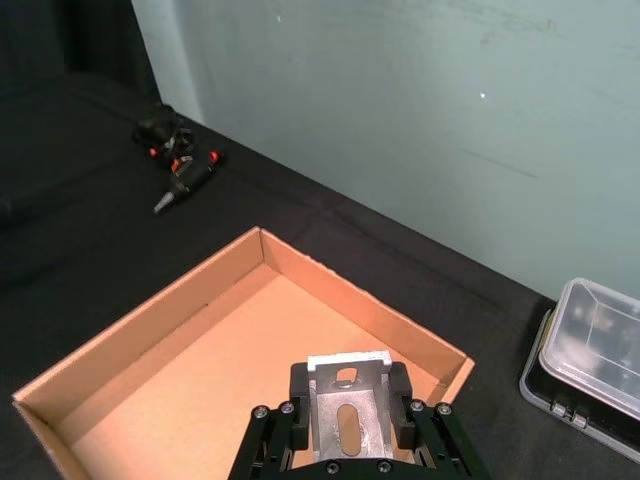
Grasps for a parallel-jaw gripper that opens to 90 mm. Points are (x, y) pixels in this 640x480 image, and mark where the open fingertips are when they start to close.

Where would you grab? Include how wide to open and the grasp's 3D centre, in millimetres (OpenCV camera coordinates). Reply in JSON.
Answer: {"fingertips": [[144, 156], [211, 139]], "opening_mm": 80, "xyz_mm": [-167, -111, 465]}

